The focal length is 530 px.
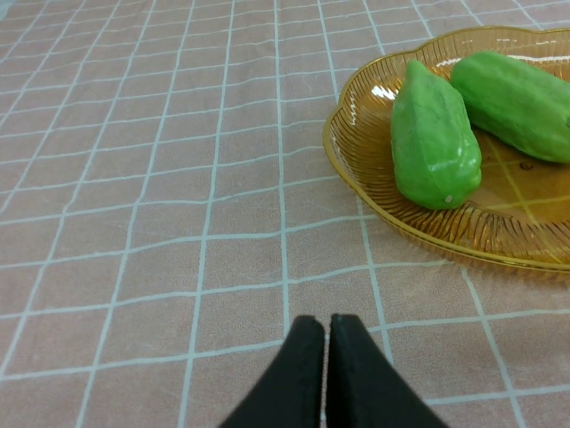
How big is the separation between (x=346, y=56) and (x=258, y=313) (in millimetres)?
291

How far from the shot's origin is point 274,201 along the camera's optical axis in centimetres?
34.4

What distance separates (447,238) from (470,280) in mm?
31

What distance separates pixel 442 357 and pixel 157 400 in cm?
13.4

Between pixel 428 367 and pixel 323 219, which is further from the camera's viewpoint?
pixel 323 219

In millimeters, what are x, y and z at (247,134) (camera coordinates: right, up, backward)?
(-28, 60, -406)

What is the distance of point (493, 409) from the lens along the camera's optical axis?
0.227 m

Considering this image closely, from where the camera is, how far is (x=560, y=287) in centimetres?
26.9

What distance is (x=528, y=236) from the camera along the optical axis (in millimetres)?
298

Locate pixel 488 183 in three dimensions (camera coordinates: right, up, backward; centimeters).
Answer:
(12.8, 1.9, -33.3)

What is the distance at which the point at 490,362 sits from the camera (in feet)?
0.797

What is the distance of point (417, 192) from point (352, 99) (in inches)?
4.04

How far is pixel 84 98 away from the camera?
47.2cm

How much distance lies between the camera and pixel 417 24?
51.9 cm

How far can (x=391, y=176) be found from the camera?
1.151ft

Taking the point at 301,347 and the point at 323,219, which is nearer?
the point at 301,347

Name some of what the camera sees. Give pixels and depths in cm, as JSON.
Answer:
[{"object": "amber plate", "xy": [525, 238], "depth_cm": 29.7}]

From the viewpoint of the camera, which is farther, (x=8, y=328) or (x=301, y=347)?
(x=8, y=328)
